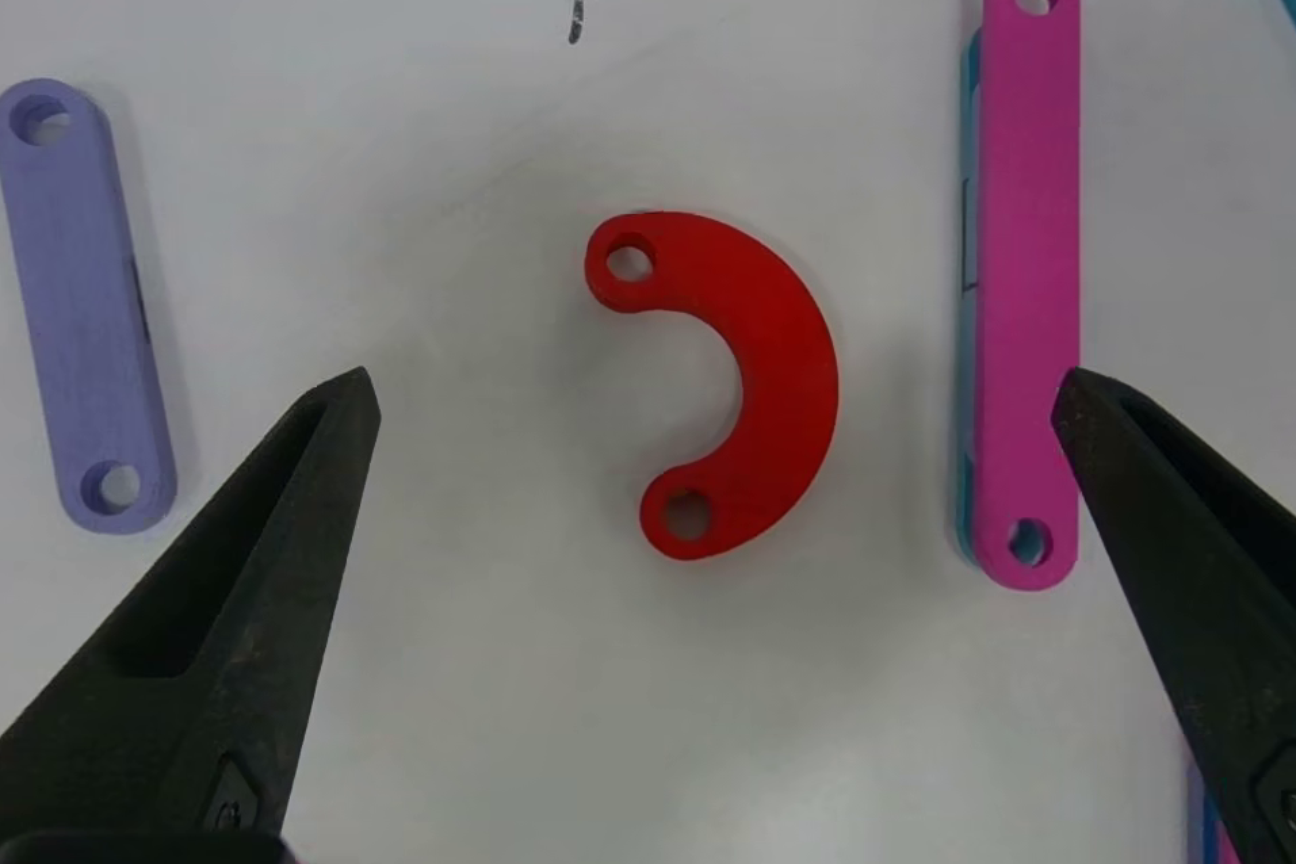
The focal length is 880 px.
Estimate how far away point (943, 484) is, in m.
0.179
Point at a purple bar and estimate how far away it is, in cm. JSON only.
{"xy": [85, 308], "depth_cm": 16.1}
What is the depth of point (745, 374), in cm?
17.3
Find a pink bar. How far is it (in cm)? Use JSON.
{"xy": [1028, 279], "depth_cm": 17.7}
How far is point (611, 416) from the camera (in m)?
0.175
